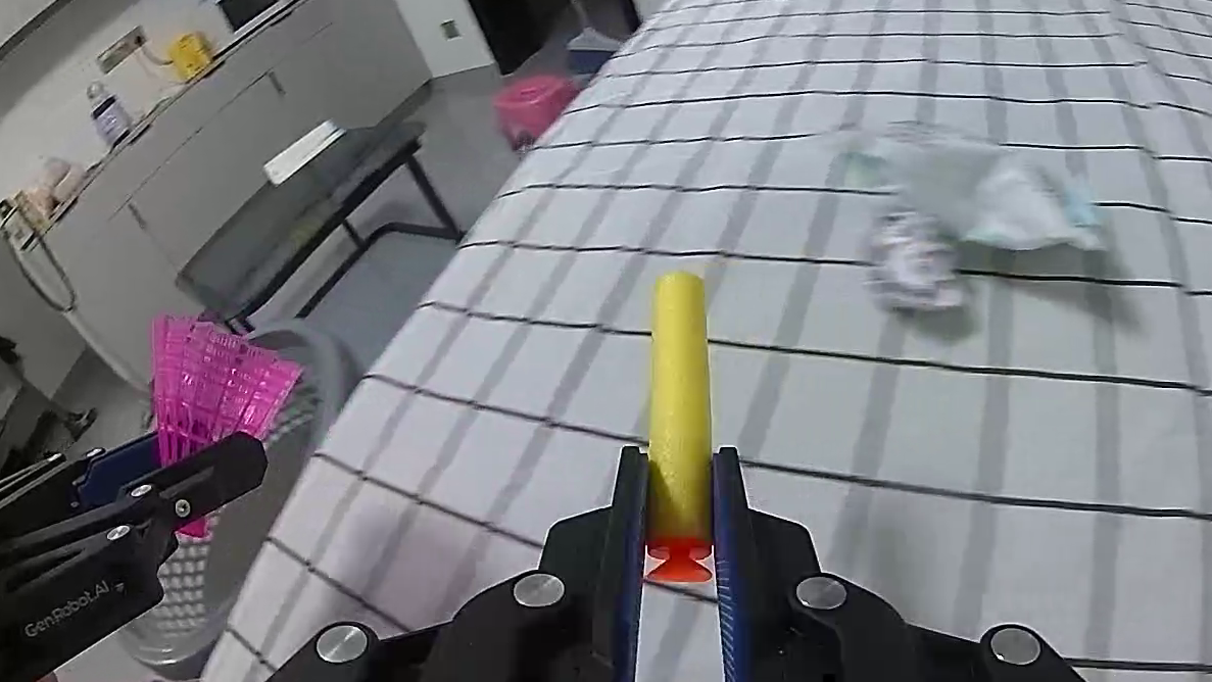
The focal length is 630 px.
Operator: Approaching the shuttlecock to sweep it over to the yellow foam dart: come at it from the right or left, in camera terms?
Robot: left
Operator: If the crumpled paper ball and the yellow foam dart were towed in a line straight toward the camera, would the yellow foam dart be in front?
Robot: yes
Operator: To bring the yellow foam dart into the middle of the view after focusing on the crumpled wrapper, should I tell the operator to pan right or left?
Robot: left
Operator: Would a camera move just long enough to touch the crumpled paper ball be too short to touch the yellow foam dart?
Robot: no
Operator: Camera's view: is leftward or rightward the way to push the shuttlecock so it ends up touching the crumpled wrapper?
Robot: rightward
Operator: Which side edge of the frame is the crumpled paper ball closest to: left or right?
Robot: right
